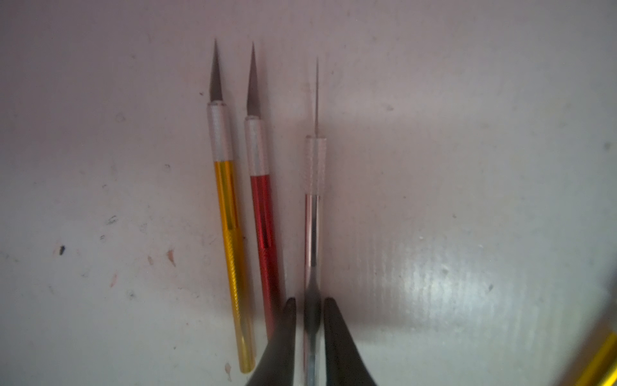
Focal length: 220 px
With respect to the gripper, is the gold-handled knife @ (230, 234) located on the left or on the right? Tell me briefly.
For the gold-handled knife @ (230, 234), it's left.
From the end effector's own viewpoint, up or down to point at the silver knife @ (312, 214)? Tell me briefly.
Move up in the image.
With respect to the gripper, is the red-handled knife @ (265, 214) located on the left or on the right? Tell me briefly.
Hmm, left.
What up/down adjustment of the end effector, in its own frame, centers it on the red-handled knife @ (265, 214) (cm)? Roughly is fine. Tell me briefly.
It's 4 cm up.
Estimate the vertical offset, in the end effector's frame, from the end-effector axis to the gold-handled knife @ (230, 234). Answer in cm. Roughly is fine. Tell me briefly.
The gripper should go 3 cm up.
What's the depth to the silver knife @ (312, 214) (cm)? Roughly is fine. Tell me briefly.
It's roughly 9 cm from the lens.
